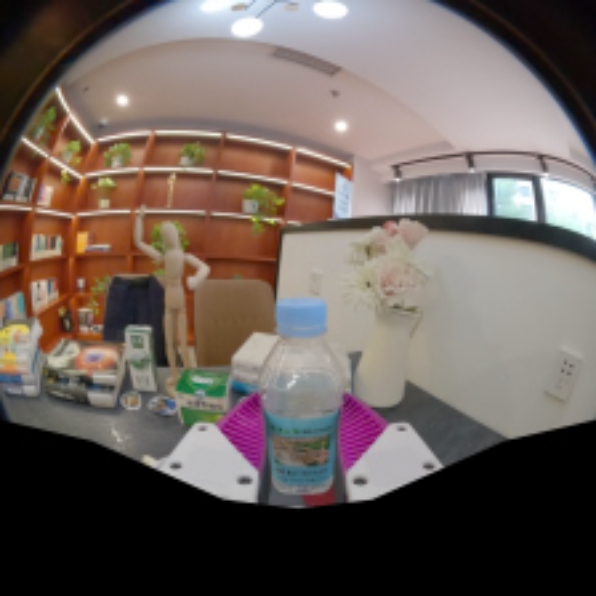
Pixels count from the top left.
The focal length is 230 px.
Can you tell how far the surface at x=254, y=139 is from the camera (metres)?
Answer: 1.97
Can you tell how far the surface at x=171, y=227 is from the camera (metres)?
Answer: 0.33
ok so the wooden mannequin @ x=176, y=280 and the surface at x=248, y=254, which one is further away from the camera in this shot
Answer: surface at x=248, y=254
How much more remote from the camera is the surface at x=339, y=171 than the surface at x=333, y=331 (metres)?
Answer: 1.76
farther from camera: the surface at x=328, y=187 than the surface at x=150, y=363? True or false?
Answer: true
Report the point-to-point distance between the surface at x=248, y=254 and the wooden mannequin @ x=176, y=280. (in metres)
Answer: 2.11
